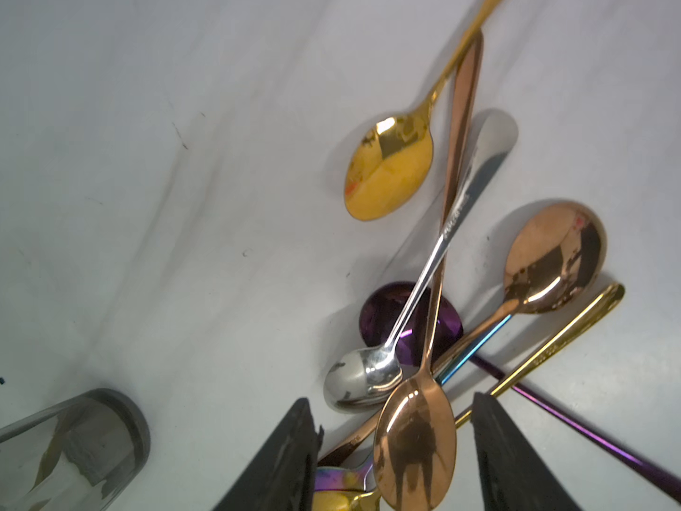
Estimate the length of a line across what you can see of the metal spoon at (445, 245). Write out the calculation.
True size ≈ 15.4 cm
Edges: (344, 408), (517, 131)
Size in the image = √((517 - 344)² + (408 - 131)²) = 327 px
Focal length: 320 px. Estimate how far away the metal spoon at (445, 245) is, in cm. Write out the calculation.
Depth = focal length · true size / size in the image = 320 · 15.4 / 327 = 15.1 cm
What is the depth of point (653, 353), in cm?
14.7
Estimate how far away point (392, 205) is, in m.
0.14
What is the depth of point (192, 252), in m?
0.17
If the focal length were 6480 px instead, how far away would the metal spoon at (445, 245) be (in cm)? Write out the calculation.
Depth = focal length · true size / size in the image = 6480 · 15.4 / 327 = 305.2 cm
